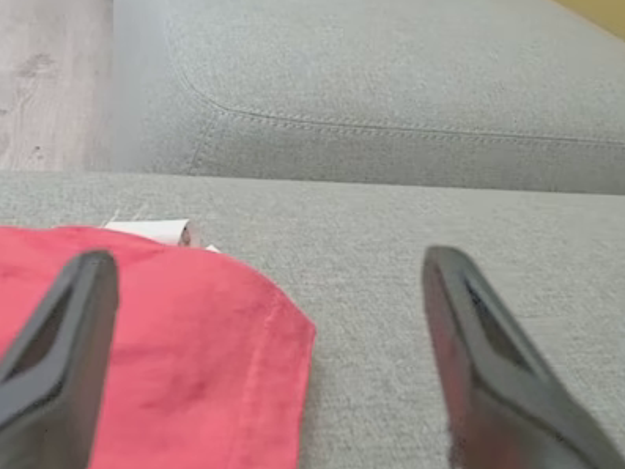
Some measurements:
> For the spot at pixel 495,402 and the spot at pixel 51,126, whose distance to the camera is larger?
Looks like the spot at pixel 51,126.
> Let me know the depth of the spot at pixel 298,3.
Roughly 70.9 centimetres from the viewpoint.
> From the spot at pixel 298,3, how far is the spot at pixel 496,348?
Just about 66.2 centimetres.
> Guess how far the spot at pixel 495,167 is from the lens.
The spot at pixel 495,167 sits about 59.4 centimetres away.
